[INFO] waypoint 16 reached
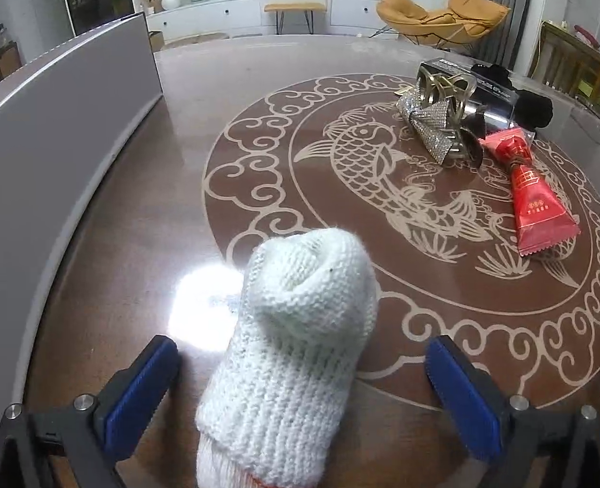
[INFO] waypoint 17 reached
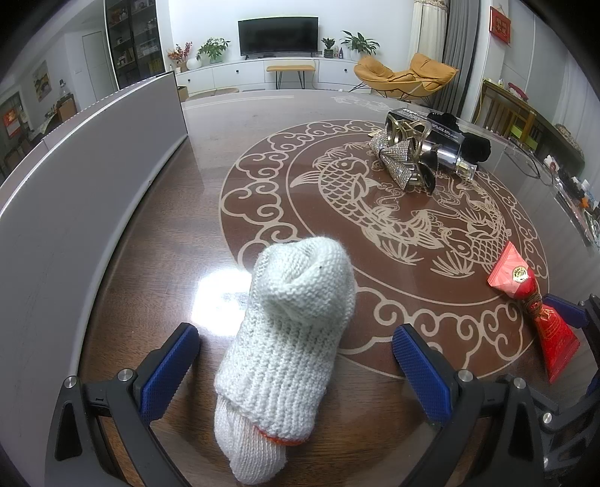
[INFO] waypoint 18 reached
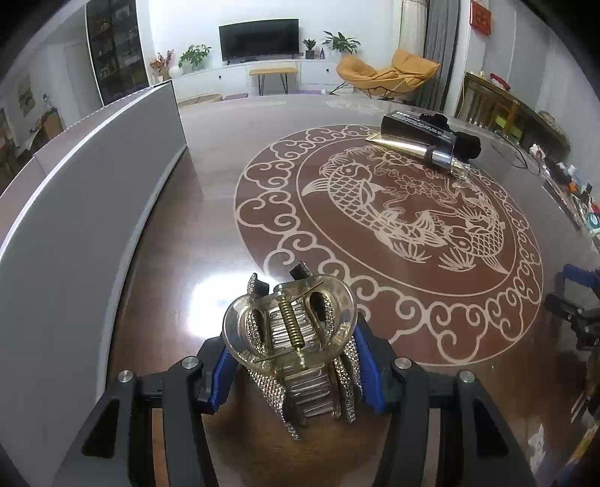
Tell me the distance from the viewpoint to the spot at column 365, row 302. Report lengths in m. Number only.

0.13

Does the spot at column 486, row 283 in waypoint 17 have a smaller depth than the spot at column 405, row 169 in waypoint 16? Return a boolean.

True

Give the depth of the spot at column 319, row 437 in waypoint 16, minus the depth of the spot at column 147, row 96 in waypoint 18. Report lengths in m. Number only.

-0.07

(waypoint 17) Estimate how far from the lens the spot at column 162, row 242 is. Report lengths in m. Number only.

0.14

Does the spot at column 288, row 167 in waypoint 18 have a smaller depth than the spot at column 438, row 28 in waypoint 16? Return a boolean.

True

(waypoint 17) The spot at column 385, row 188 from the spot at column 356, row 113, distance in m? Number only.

0.19

